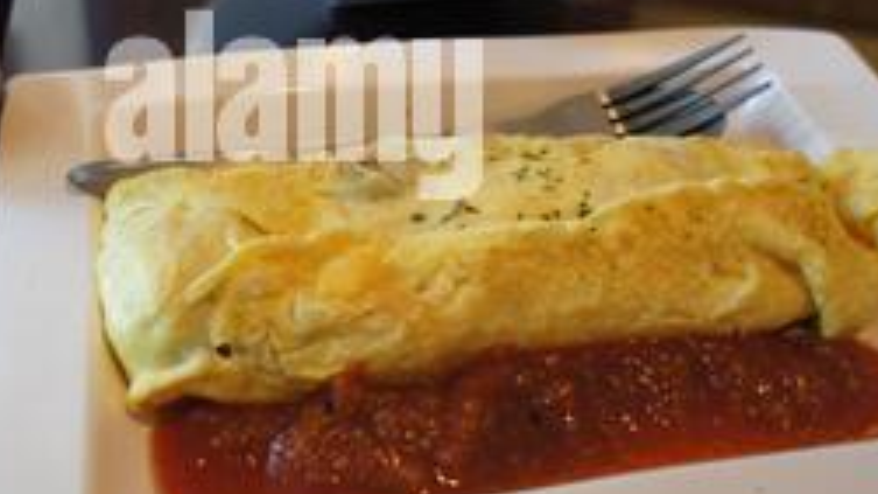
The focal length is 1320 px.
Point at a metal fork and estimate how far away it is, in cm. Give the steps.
Position in the image: (578, 113)
Edges: (68, 176), (767, 78)
Size in the image = √((767 − 68)² + (176 − 78)²) = 706 px
Actual size ≈ 19.0 cm
Depth = focal length × actual size ÷ size in the image = 1320 × 19.0 ÷ 706 = 35.5 cm
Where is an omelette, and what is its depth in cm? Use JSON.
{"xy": [491, 257], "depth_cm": 29.7}
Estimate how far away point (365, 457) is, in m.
0.278
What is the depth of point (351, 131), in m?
0.352
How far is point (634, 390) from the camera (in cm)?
29.0
